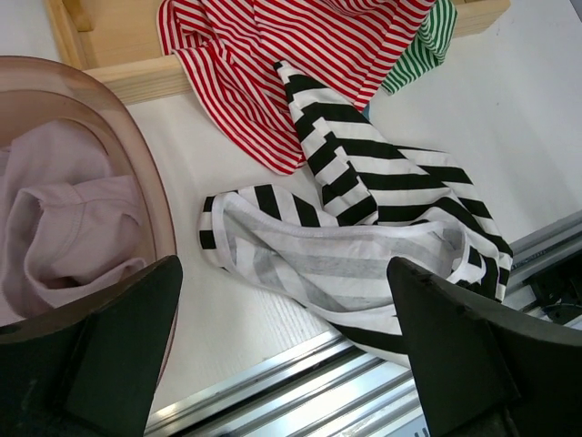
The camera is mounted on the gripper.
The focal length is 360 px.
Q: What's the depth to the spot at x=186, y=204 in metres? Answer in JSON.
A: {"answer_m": 0.391}
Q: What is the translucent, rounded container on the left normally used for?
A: It is normally used for holding or carrying things, such as laundry.
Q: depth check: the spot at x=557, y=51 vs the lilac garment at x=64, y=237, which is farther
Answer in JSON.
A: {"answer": "spot at x=557, y=51"}
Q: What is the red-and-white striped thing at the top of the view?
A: A piece of striped fabric or clothing
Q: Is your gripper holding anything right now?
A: No, your gripper's jaws are open with nothing held between them.
